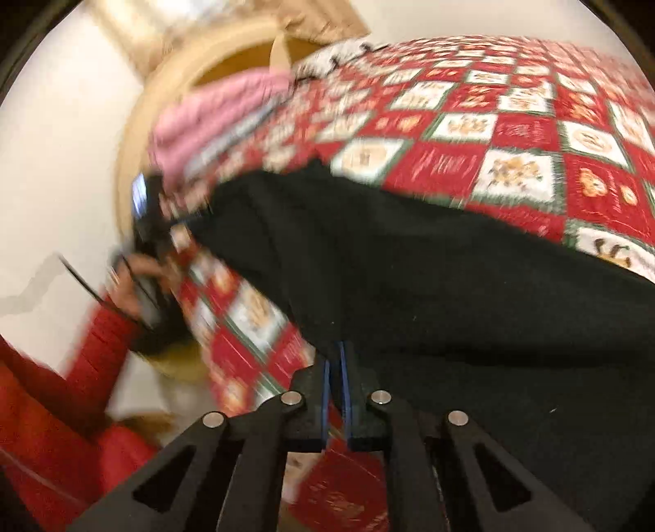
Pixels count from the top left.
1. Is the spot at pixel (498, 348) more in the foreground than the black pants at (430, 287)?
Yes
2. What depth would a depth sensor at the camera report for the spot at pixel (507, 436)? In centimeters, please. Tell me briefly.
About 7.8 cm.
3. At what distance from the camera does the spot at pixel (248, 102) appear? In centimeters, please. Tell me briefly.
Roughly 63.5 cm from the viewpoint.
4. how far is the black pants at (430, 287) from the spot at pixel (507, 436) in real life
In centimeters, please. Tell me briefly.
Roughly 9.5 cm in a straight line.
